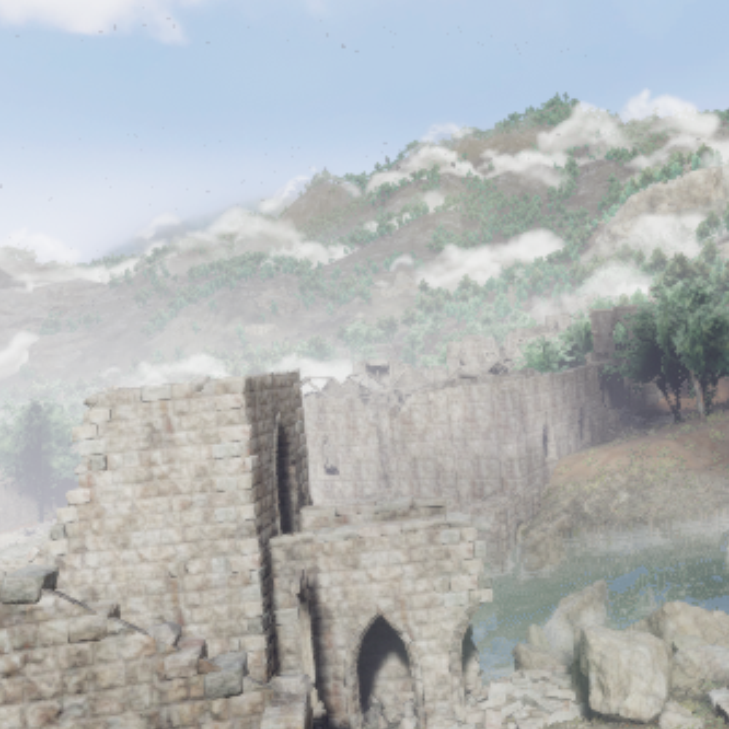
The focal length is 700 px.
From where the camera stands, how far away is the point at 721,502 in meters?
39.4

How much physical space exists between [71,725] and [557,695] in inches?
452

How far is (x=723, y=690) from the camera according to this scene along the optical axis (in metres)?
16.0

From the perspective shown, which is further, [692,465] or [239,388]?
[692,465]

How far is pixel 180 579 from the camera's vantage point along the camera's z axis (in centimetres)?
1992

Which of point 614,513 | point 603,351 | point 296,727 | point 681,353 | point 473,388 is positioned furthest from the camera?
point 603,351

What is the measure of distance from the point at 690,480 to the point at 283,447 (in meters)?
30.2

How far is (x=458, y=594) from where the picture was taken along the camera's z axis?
19785 mm

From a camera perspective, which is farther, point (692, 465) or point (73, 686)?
point (692, 465)

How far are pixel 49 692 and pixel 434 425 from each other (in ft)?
115

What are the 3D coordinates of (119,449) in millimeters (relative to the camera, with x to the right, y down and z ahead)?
(-6250, 2181, 20169)

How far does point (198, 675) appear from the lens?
594 inches

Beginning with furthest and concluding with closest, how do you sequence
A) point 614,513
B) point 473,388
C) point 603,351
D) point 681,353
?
point 603,351 > point 681,353 > point 473,388 > point 614,513

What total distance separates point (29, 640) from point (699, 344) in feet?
159

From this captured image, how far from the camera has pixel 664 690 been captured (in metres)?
16.8

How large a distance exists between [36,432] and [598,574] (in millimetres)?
64758

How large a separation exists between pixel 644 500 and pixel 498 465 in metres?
9.45

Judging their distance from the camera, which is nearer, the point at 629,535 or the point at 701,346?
the point at 629,535

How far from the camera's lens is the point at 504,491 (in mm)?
45048

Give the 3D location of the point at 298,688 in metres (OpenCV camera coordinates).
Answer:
(-1.15, 6.50, 15.22)

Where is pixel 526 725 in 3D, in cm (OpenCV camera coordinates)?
(369, 791, 1576)

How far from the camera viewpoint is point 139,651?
49.5 ft

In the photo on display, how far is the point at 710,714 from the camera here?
15944 millimetres
